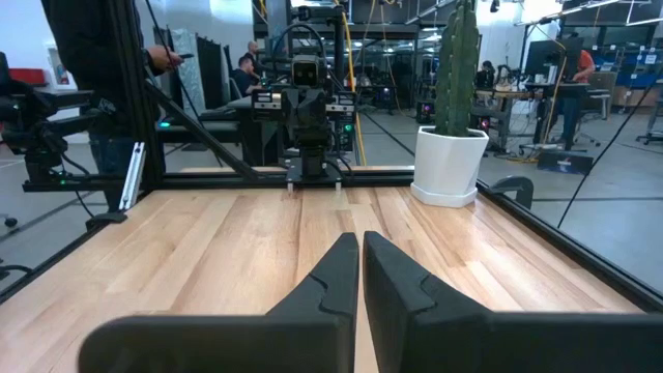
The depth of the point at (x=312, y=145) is 74.0 cm.
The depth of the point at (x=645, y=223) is 263.9 cm.
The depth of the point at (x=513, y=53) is 524.1 cm.
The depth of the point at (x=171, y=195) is 72.1 cm.
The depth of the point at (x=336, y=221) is 59.8 cm.
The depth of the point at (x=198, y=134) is 72.4 cm.
